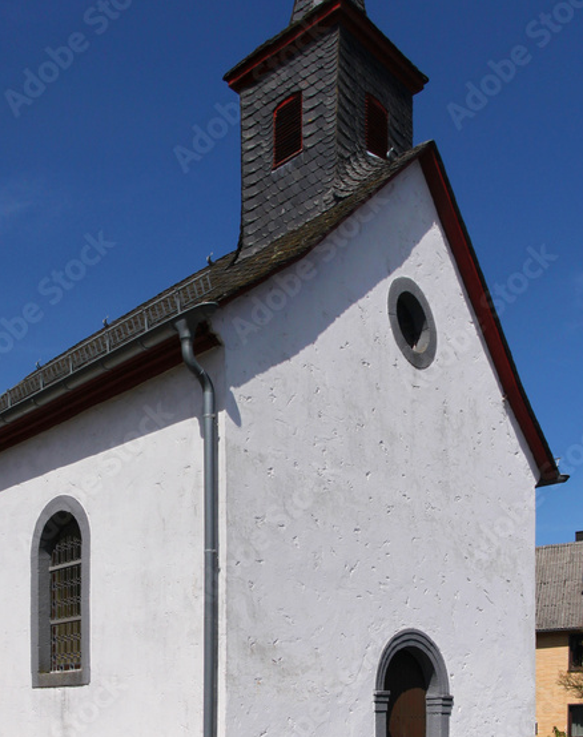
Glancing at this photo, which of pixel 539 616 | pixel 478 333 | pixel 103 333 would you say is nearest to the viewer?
pixel 478 333

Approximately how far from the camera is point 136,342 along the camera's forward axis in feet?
29.8

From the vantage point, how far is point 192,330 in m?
8.72

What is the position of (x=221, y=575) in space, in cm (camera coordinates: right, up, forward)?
(-62, -180, 865)

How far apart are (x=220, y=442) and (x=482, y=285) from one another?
542 cm

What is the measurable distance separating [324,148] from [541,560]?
26471 millimetres

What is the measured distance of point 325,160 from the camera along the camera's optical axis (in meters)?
12.1

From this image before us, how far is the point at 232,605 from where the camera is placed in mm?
8632

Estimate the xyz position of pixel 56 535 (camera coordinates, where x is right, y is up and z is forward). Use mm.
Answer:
(-2635, -1862, 10974)

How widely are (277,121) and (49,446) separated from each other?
532 centimetres

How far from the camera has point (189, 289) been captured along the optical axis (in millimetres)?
12206

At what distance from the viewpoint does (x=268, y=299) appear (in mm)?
9581

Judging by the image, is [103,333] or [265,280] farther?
[103,333]

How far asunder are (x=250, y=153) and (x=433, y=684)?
7.08 m

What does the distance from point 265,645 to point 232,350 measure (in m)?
2.66

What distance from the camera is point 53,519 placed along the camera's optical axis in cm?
1086

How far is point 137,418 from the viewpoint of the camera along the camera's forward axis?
972cm

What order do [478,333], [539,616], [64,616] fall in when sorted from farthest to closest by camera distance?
[539,616], [478,333], [64,616]

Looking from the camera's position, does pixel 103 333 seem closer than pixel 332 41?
No

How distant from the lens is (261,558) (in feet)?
29.5

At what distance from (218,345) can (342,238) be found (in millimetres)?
2386

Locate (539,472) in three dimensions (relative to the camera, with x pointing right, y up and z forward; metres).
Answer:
(3.43, -1.43, 13.96)
